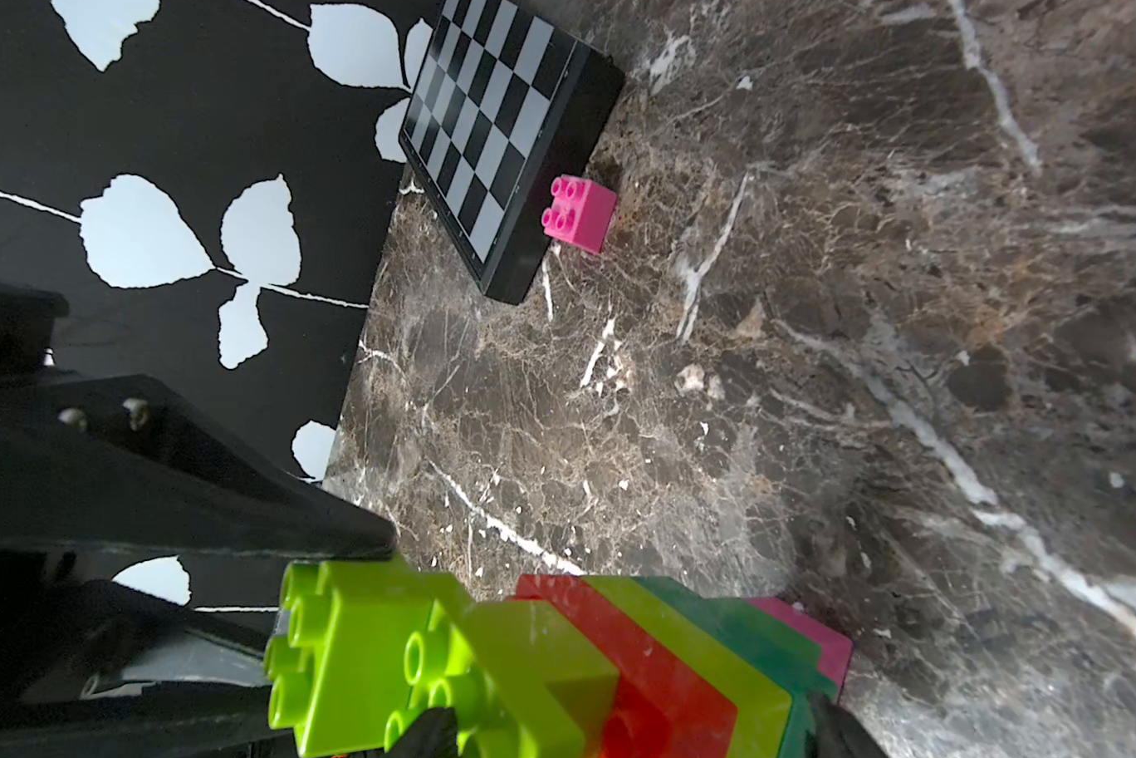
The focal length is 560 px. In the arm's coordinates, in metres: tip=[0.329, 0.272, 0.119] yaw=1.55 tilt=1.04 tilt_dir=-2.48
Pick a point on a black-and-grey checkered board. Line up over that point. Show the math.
Black-and-grey checkered board: at (499, 56)
Spot straight below the gripper: (674, 718)
Offset right in the picture ≈ -0.204 m
Offset up in the picture ≈ 0.335 m
Picture right, in the arm's axes = (cos(yaw), sin(yaw)) = (cos(1.55), sin(1.55)) = (0.021, 1.000)
Picture up, in the arm's axes = (-sin(yaw), cos(yaw)) = (-1.000, 0.021)
Move = offset right × picture right + offset up × picture up = -0.204 × (0.021, 1.000) + 0.335 × (-1.000, 0.021) = (-0.339, -0.197) m
New position = tip + move = (0.329, 0.272) + (-0.339, -0.197) = (-0.010, 0.075) m
Distance to move = √((-0.339)² + (-0.197)²) = 0.392 m
Lined up before the move (within 0.02 m)? 0.392 ≥ 0.02, so no
